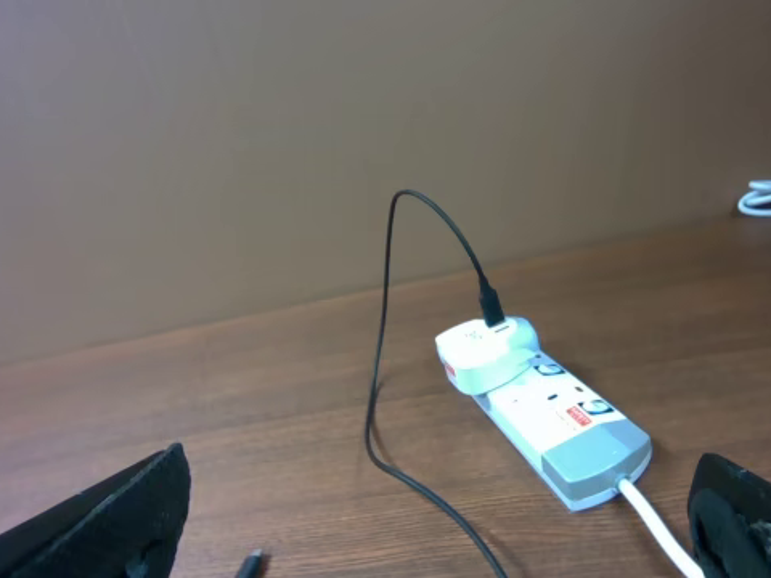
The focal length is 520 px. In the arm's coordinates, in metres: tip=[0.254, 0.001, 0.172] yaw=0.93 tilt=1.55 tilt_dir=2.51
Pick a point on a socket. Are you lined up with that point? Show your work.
Socket: at (558, 421)
Spot straight below the gripper: below the picture
Offset right in the picture ≈ 0.038 m
Offset up in the picture ≈ 0.193 m
Picture right, in the arm's axes = (cos(yaw), sin(yaw)) = (cos(0.93), sin(0.93)) = (0.598, 0.802)
Picture up, in the arm's axes = (-sin(yaw), cos(yaw)) = (-0.802, 0.598)
Move = offset right × picture right + offset up × picture up = 0.038 × (0.598, 0.802) + 0.193 × (-0.802, 0.598) = (-0.132, 0.146) m
Target = tip + move = (0.254, 0.001) + (-0.132, 0.146) = (0.122, 0.147) m
Distance to move = √((-0.132)² + 0.146²) = 0.197 m
Lined up (within 0.02 m)? 0.197 ≥ 0.02, so no
